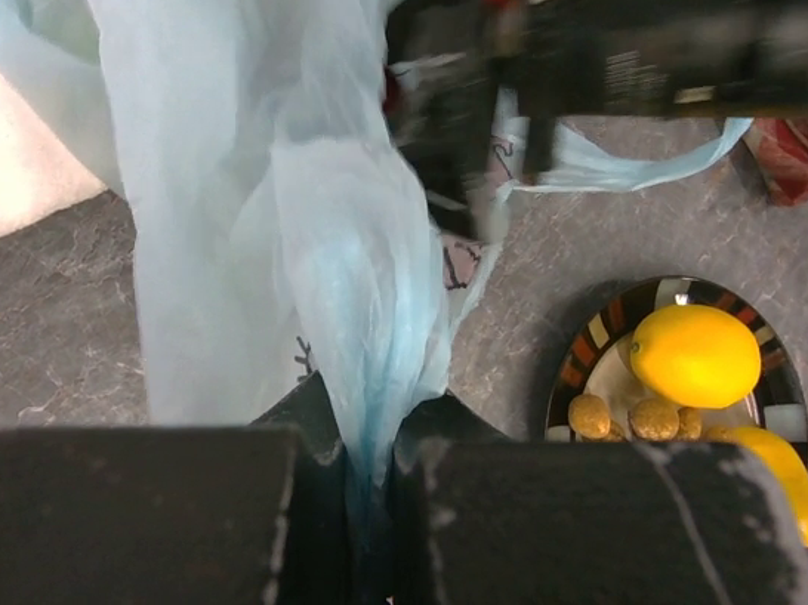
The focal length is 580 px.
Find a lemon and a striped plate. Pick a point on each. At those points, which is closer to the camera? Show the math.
Lemon: at (694, 355), depth ≈ 35.2 cm
Striped plate: at (777, 394), depth ≈ 42.3 cm
Comparison: 35.2 < 42.3
Closer to the camera: lemon
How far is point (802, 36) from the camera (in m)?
0.16
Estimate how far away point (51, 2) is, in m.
0.29
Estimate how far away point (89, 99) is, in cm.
28.3
